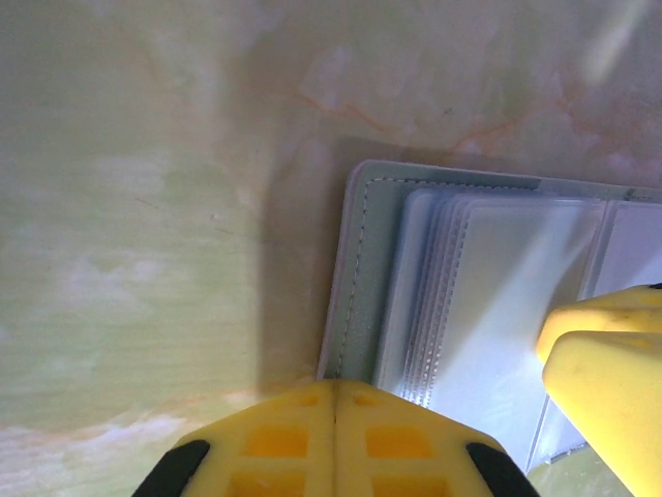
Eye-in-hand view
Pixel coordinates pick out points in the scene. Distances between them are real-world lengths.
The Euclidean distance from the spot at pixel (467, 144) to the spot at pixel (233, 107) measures 56 mm.
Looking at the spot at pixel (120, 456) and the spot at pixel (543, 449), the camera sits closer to the spot at pixel (120, 456).
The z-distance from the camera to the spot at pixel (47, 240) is 61 mm.
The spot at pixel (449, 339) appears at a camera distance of 96 mm.
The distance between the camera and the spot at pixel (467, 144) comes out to 96 mm.
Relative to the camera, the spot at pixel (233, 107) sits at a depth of 69 mm.
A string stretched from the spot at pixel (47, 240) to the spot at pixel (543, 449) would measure 162 mm.
